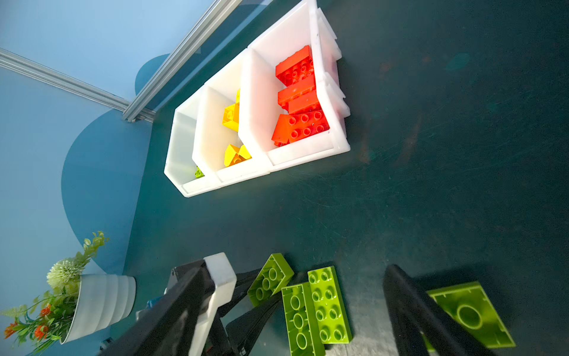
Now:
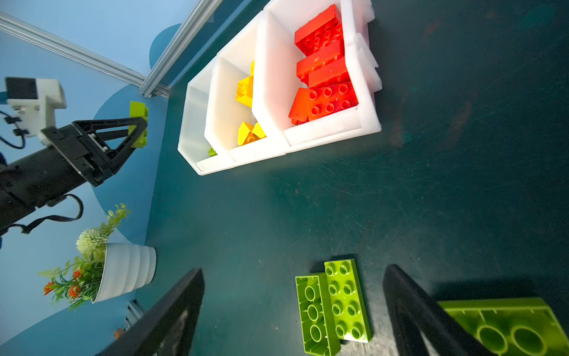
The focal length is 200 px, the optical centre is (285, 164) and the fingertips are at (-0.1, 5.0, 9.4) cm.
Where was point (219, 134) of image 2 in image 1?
[206, 157]
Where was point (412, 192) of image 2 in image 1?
[379, 202]
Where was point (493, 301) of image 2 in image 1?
[445, 288]
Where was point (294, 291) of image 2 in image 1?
[280, 303]
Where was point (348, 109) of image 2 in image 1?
[322, 132]
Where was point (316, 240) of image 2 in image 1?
[300, 252]
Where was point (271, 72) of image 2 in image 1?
[255, 100]
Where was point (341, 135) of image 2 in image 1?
[317, 155]
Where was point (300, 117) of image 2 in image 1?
[281, 139]
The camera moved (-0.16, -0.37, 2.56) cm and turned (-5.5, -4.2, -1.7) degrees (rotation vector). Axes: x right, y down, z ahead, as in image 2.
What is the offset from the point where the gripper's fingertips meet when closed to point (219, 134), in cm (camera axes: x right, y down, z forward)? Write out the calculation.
In image 1: (206, 157)
Lens distortion: small
Corrected for the turn = (206, 157) rotated by (5.5, 4.2, 1.7) degrees = (222, 136)
Disparity in x = 222 - 219 = 3 px, too small to triangulate
Estimated depth ~ 32.1 cm
Right of the camera ~ -10.6 cm
Down from the camera ~ -4.4 cm
From the fingertips = (right, down, depth) - fingertips = (-10.6, -4.4, 32.1) - (-0.1, 5.0, 9.4) = (-10.5, -9.4, 22.7) cm
Between the fingers? no
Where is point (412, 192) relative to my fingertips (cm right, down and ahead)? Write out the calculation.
In image 1: (379, 202)
Lens distortion: small
Corrected for the turn = (379, 202) rotated by (5.5, 4.2, 1.7) degrees = (395, 186)
Disparity in x = 395 - 412 = -17 px
Pixels from centre = 395 - 285 = 110 px
Depth = (focal length * move right - pixels from centre * move ahead) / disparity = (200 * (-0.16) - 110 * 2.56) / (-17) = (-32 - 281.6) / (-17) = -313.6 / (-17) = 18.4 cm
Right of the camera = (x - centre x) * depth / focal length = (412 - 285) * 18.4 / 200 = 11.7 cm
Down from the camera = (y - centre y) * depth / focal length = (192 - 164) * 18.4 / 200 = 2.6 cm
From the fingertips = (right, down, depth) - fingertips = (11.7, 2.6, 18.4) - (-0.1, 5.0, 9.4) = (11.8, -2.4, 9.0) cm
Between the fingers? no
